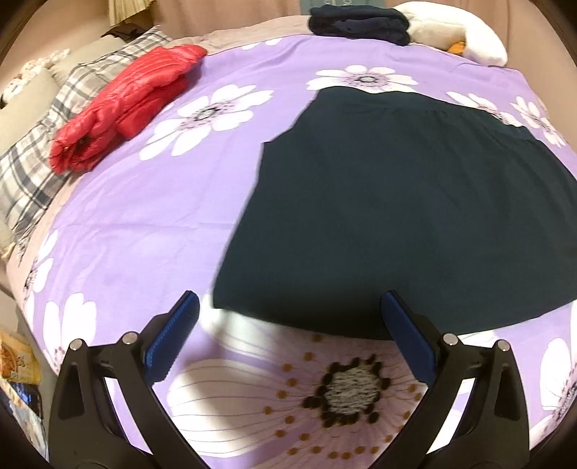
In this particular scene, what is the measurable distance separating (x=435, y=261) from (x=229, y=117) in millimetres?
358

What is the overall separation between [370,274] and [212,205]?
0.527ft

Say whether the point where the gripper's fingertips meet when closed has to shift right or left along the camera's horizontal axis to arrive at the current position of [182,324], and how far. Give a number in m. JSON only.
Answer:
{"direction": "left", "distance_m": 0.049}

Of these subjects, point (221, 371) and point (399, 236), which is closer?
point (221, 371)

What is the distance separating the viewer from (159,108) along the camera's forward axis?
44.5cm

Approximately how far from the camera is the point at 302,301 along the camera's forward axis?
0.127 meters

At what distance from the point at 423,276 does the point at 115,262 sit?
292mm

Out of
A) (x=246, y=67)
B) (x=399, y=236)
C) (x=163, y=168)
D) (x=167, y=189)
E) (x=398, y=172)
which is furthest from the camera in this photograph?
(x=246, y=67)

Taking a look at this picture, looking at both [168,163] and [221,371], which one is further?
[168,163]

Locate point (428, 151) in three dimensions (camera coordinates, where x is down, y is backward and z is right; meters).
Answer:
(-0.079, -0.182, 0.141)

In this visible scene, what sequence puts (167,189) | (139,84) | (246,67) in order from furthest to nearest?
(246,67) > (139,84) > (167,189)

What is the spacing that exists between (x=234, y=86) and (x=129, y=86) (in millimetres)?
276

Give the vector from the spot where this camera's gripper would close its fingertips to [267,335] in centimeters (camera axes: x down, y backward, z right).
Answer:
(3.5, -0.4, -1.4)

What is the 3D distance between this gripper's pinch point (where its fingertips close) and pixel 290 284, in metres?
0.003

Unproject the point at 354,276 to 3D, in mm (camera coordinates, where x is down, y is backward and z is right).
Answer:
(29, -132, 41)

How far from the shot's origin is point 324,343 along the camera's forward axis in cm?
12.7

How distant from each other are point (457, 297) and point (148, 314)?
24.2 cm

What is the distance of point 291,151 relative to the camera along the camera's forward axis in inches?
8.23

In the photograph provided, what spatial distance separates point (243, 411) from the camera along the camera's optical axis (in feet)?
0.339

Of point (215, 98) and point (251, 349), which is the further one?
point (215, 98)

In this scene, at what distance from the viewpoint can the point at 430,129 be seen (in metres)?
0.202

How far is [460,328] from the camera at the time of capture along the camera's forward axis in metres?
0.104

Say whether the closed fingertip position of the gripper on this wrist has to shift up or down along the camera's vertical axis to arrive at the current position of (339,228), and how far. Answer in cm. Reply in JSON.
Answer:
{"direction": "up", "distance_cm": 3.6}

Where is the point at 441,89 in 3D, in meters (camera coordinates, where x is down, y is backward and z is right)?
(-0.318, -0.337, 0.348)

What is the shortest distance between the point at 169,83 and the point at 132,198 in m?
0.389

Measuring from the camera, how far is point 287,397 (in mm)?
108

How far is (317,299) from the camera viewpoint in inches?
5.00
